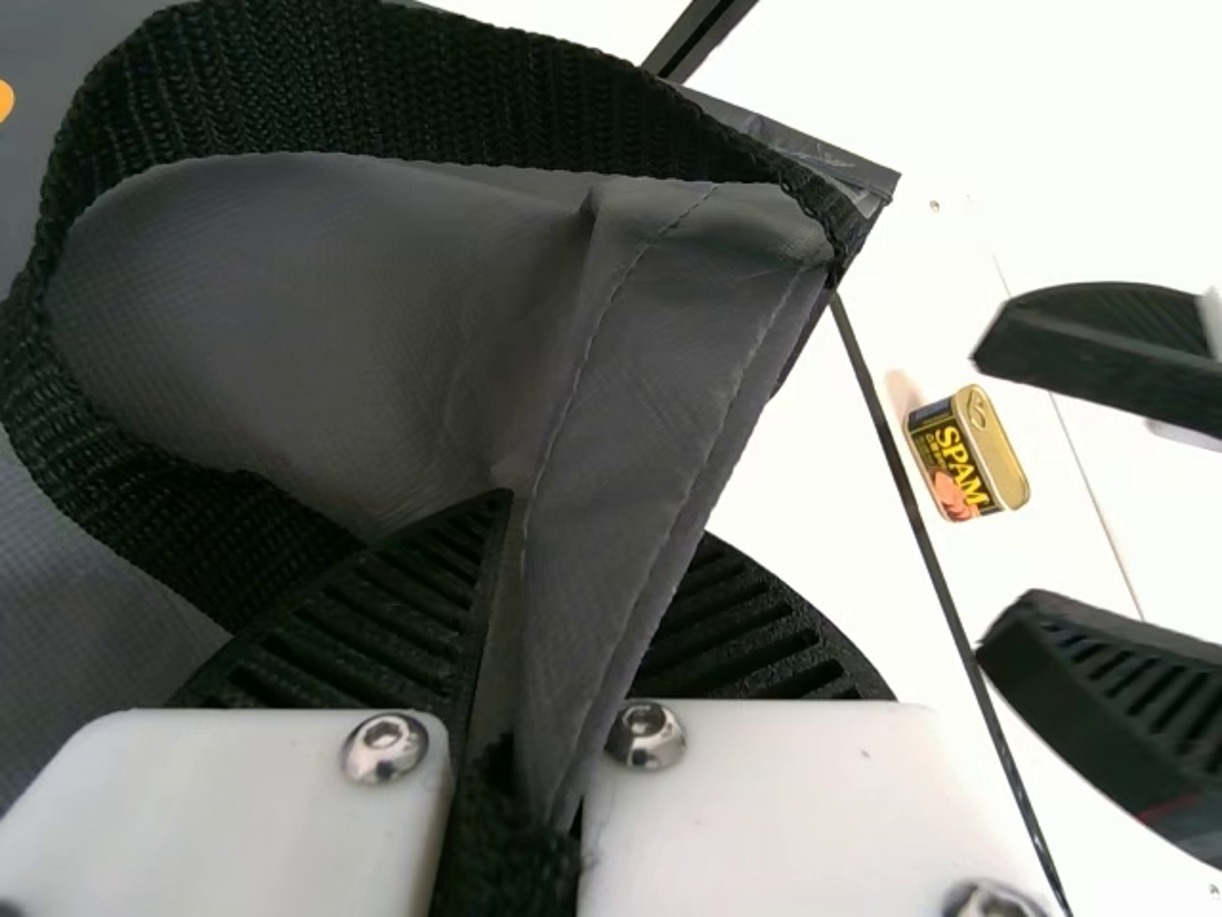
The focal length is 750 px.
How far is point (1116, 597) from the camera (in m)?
0.702
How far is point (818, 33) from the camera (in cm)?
44.9
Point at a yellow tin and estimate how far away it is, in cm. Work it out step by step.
Location: (970, 455)
Edge pixels: (939, 399), (990, 512)
Size in the image = sqrt((990 - 939)^2 + (512 - 399)^2) = 124 px
True size ≈ 9.3 cm
Distance from the camera = focal length * true size / size in the image = 750 * 9.3 / 124 = 56.3 cm
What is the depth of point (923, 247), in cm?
69.8
